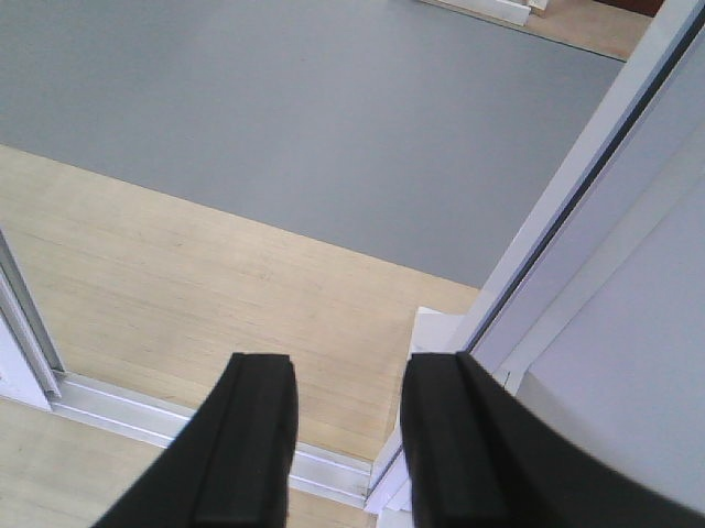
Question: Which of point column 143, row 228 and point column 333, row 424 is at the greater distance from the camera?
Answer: point column 143, row 228

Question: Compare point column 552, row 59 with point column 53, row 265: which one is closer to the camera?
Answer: point column 53, row 265

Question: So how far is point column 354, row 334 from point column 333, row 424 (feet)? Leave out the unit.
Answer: 0.7

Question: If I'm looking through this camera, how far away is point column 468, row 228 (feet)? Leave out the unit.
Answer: 5.2

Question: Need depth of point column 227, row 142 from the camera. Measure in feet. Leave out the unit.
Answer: 5.3

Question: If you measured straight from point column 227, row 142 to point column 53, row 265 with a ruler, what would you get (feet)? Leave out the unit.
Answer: 2.0

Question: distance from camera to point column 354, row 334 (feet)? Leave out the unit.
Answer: 4.1

